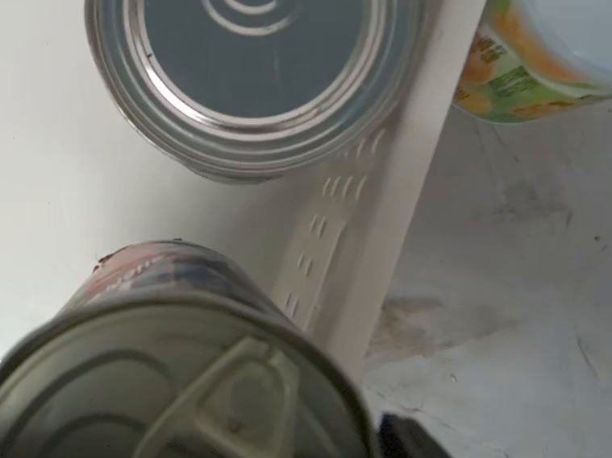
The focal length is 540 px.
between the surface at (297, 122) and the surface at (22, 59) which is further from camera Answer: the surface at (22, 59)
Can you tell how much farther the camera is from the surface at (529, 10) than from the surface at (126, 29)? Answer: about 0.045 m
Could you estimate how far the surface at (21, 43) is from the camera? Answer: about 0.221 m
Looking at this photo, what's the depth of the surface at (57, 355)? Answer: about 0.086 m
